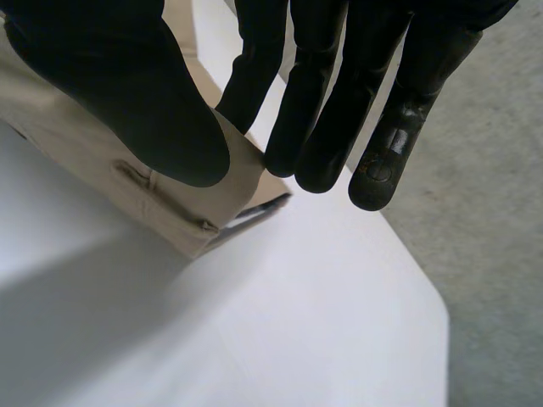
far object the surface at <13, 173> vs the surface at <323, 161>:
the surface at <13, 173>
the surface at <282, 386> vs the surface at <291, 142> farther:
the surface at <282, 386>
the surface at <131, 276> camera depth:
260mm
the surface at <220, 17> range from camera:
705mm
